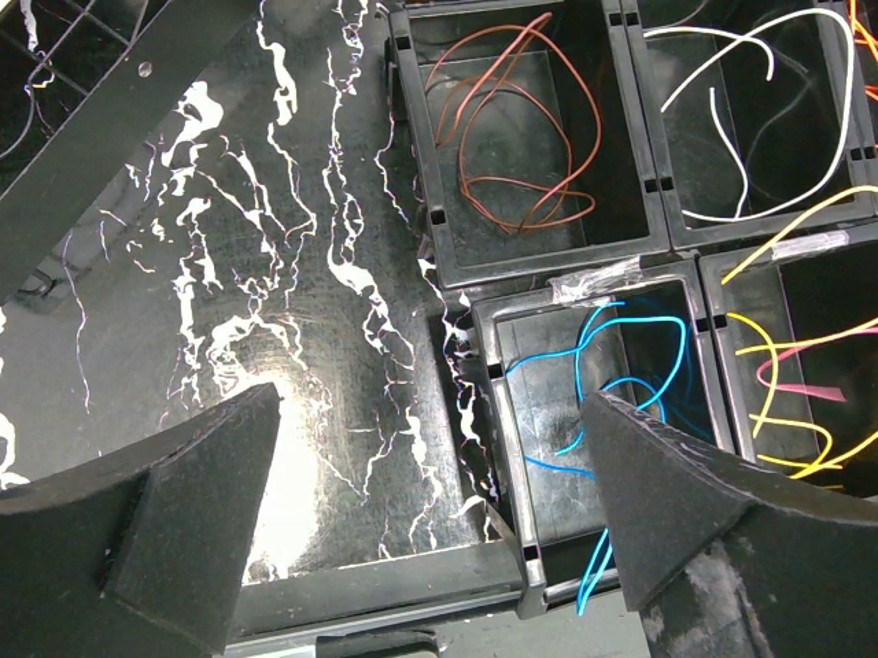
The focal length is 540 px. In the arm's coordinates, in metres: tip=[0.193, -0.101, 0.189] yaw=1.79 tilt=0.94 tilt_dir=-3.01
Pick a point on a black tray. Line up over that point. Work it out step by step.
Black tray: at (516, 144)
Spot straight below the gripper: (401, 386)
Offset right in the picture ≈ 0.070 m
Offset up in the picture ≈ 0.155 m
Picture right, in the arm's axes = (cos(yaw), sin(yaw)) = (cos(1.79), sin(1.79)) = (-0.217, 0.976)
Picture up, in the arm's axes = (-sin(yaw), cos(yaw)) = (-0.976, -0.217)
Move = offset right × picture right + offset up × picture up = 0.070 × (-0.217, 0.976) + 0.155 × (-0.976, -0.217) = (-0.166, 0.035) m
New position = tip + move = (0.193, -0.101) + (-0.166, 0.035) = (0.027, -0.066) m
Length of the move = √((-0.166)² + 0.035²) = 0.170 m
Lined up to begin with (within 0.02 m)? 0.170 ≥ 0.02, so no
